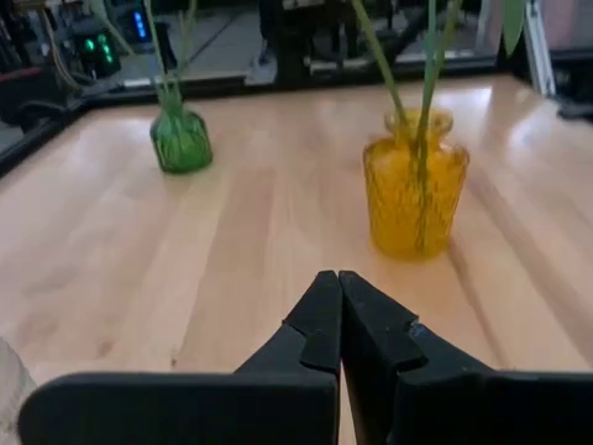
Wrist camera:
How far away from the viewer does the spot at pixel (x=402, y=125) sit?
[A] 150 millimeters
[B] 82 millimeters
[C] 273 millimeters
[C]
Where along the depth axis is the spot at pixel (x=48, y=268), counting from the camera?
[A] 931 millimeters
[B] 336 millimeters
[C] 202 millimeters
[D] 560 millimeters
[B]
When you look at this photo, can you tell me which of the two, the spot at pixel (x=492, y=152) or the spot at pixel (x=460, y=104), is positioned farther away from the camera that took it?
[A] the spot at pixel (x=492, y=152)
[B] the spot at pixel (x=460, y=104)
[B]
Camera distance of the spot at pixel (x=145, y=331)?
[A] 268 millimeters
[B] 471 millimeters
[A]
Is it the case that the spot at pixel (x=251, y=167) lies farther from the camera than the spot at pixel (x=324, y=82)?
[A] Yes
[B] No
[B]
